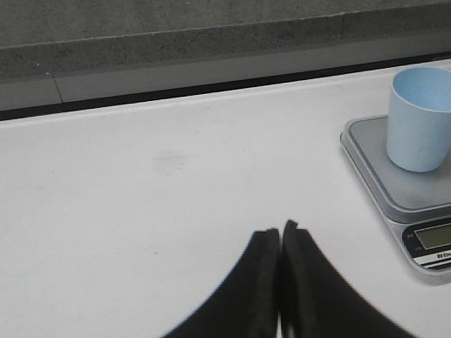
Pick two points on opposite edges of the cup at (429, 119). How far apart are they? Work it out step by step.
Physical size ≈ 10.1 cm
Endpoints: (422, 171), (437, 68)
Apparent size = √((437 - 422)² + (171 - 68)²) = 104 px
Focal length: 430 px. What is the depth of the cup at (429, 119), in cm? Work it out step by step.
Depth = focal length × physical size / apparent size = 430 × 10.1 / 104 = 41.8 cm
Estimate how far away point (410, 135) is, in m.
0.396
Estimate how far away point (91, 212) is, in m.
0.429
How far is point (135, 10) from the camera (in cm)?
56.7
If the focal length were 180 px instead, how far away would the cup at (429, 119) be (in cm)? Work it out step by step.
Depth = focal length × physical size / apparent size = 180 × 10.1 / 104 = 17.5 cm
